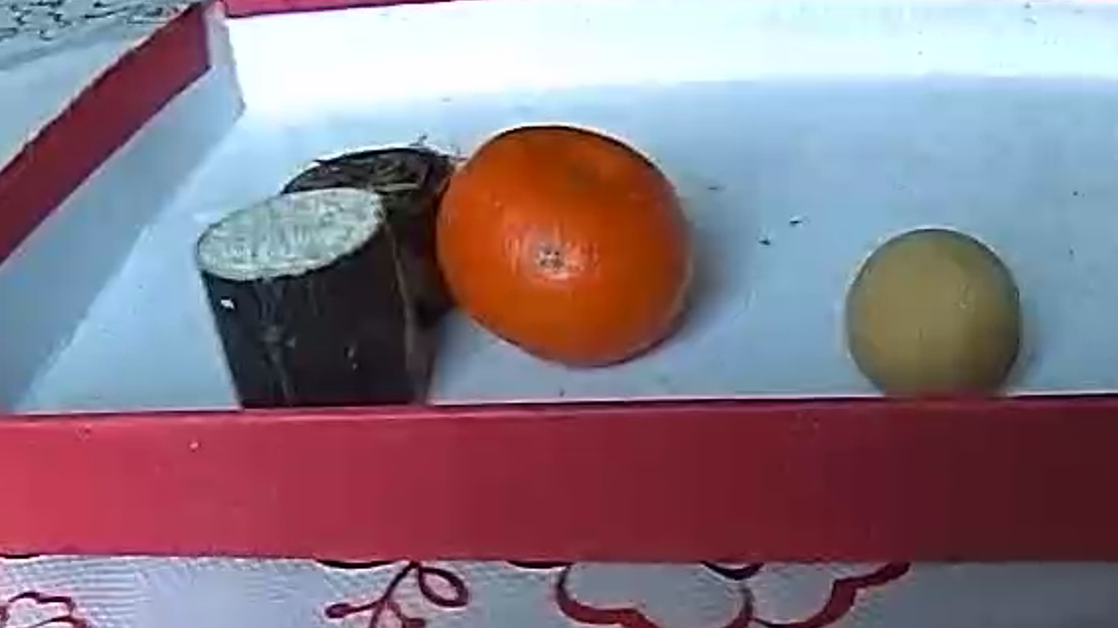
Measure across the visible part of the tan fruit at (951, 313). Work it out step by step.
Physical size ≈ 2.8 cm
Endpoints: (844, 313), (1022, 313)
Size in pixels = 1022 − 844 = 178 px
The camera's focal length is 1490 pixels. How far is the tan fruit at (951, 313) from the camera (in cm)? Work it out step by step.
Depth = focal length × physical size / size in pixels = 1490 × 2.8 / 178 = 23.4 cm
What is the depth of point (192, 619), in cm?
21.9
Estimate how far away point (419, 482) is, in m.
0.208
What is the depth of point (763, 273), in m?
0.282
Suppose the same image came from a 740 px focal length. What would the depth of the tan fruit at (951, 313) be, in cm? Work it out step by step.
Depth = focal length × physical size / size in pixels = 740 × 2.8 / 178 = 11.6 cm
